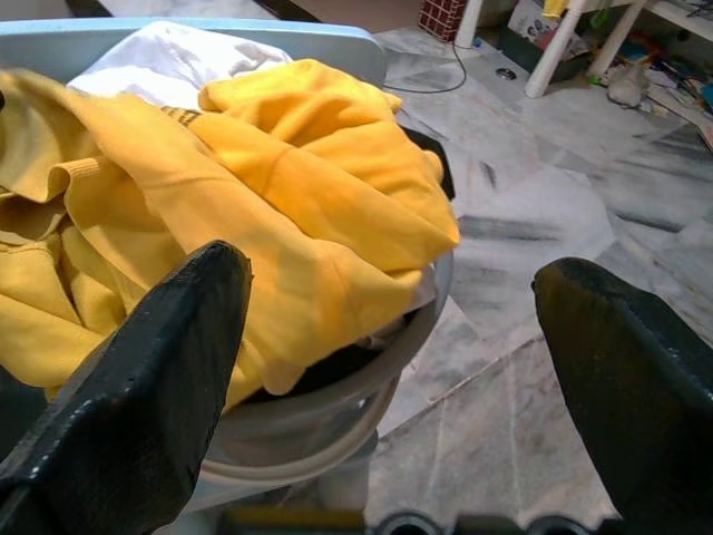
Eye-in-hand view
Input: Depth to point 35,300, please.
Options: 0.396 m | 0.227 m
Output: 0.227 m
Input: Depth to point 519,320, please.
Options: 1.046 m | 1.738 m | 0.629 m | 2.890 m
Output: 1.046 m
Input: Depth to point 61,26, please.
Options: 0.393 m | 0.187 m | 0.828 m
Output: 0.393 m
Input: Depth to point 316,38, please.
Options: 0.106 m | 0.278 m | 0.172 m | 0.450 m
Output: 0.450 m
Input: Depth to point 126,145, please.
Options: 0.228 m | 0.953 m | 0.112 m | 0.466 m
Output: 0.228 m
